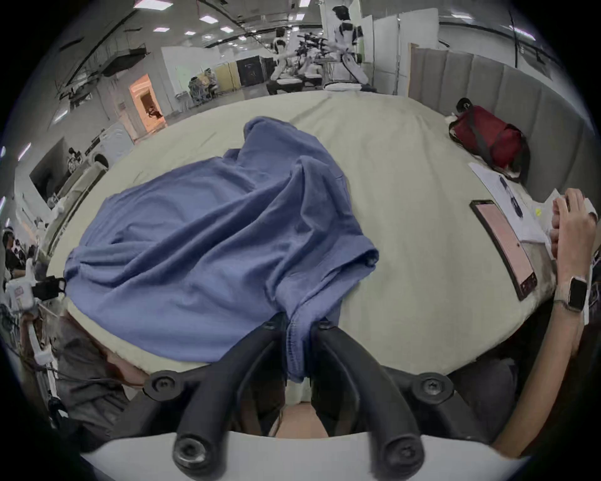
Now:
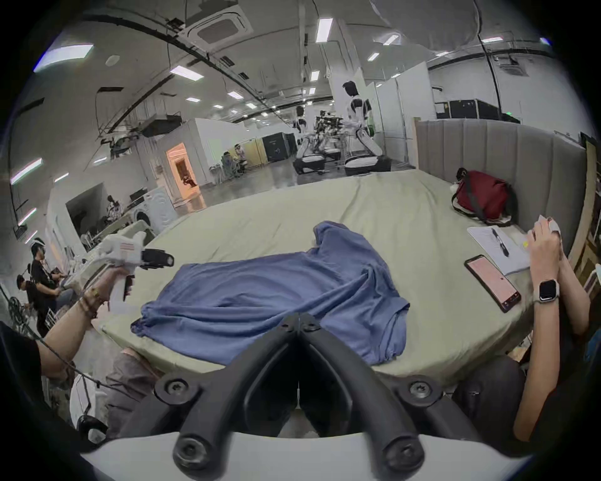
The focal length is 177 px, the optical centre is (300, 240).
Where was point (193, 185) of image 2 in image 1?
[159, 116]
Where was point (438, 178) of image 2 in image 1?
[432, 109]
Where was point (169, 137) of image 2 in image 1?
[132, 71]
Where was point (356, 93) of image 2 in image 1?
[347, 18]
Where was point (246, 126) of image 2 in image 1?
[221, 51]
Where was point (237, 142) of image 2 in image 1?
[208, 66]
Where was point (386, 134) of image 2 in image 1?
[376, 66]
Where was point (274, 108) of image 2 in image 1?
[254, 32]
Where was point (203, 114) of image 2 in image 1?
[171, 43]
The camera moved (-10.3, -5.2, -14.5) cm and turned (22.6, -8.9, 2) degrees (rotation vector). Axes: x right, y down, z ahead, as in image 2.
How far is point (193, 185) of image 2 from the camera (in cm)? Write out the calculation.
Same point in image 1: (159, 116)
Lens distortion: too large to triangulate
Depth by eye ≈ 675.8 cm
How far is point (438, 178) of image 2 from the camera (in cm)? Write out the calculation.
Same point in image 1: (432, 109)
Lens distortion: too large to triangulate
Depth by eye ≈ 78.7 cm
